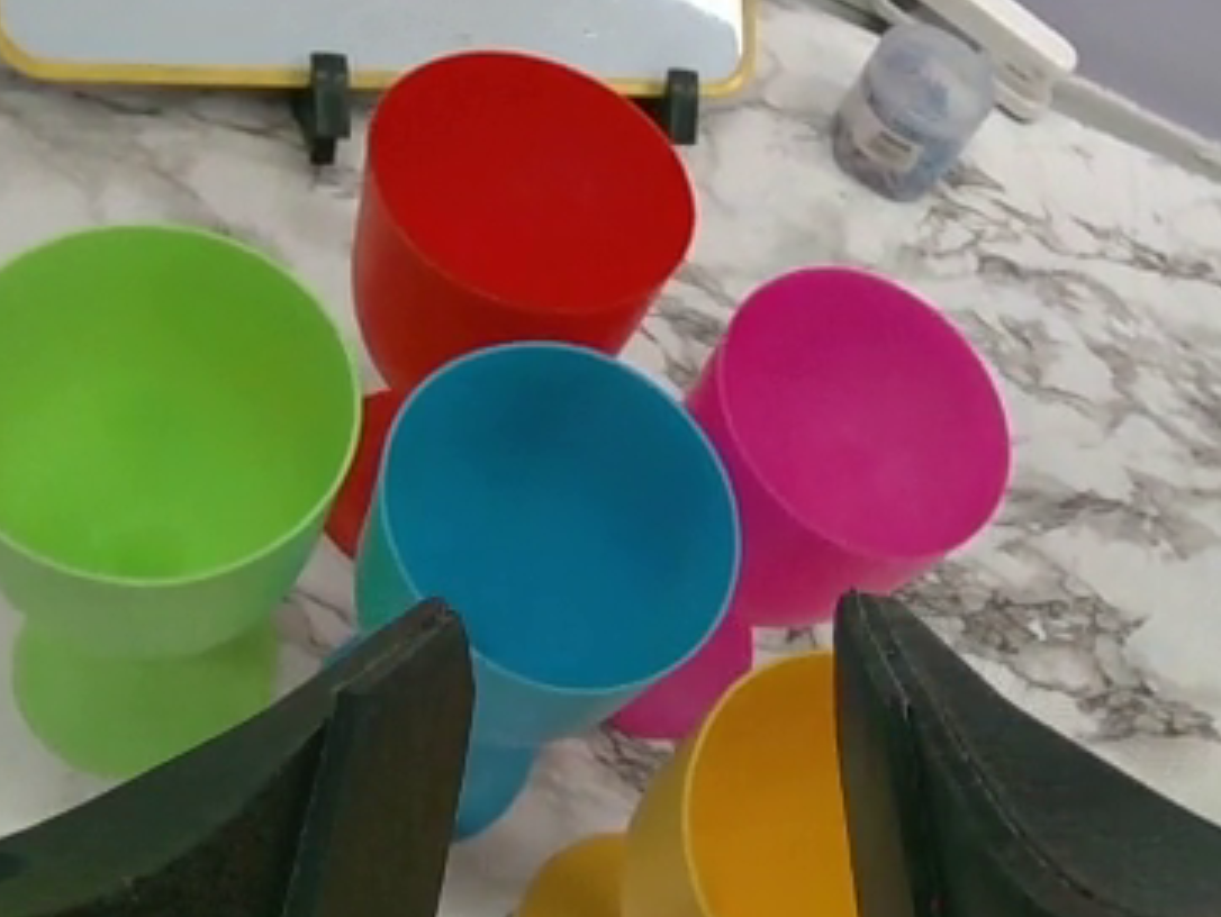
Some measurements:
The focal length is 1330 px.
Operator: How far away from the viewer does the small jar at pixel 915,106 sit?
Options: 220 millimeters | 578 millimeters | 357 millimeters
Robot: 578 millimeters
Operator: teleop here, will the small jar at pixel 915,106 fit between the pads at 28 millimeters open?
Options: Yes | No
Robot: No
